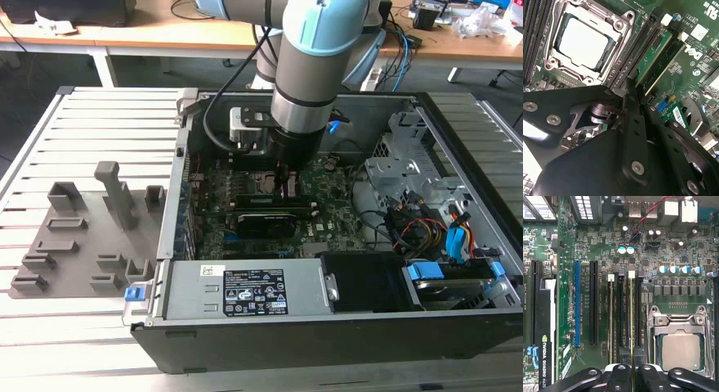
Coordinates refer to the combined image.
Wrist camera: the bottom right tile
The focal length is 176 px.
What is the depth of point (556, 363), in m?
0.121
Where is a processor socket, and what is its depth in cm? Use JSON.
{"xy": [682, 349], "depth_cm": 19.3}
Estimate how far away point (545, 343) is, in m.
0.121
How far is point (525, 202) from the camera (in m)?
0.152
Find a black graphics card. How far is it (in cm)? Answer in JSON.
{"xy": [546, 330], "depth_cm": 12.2}
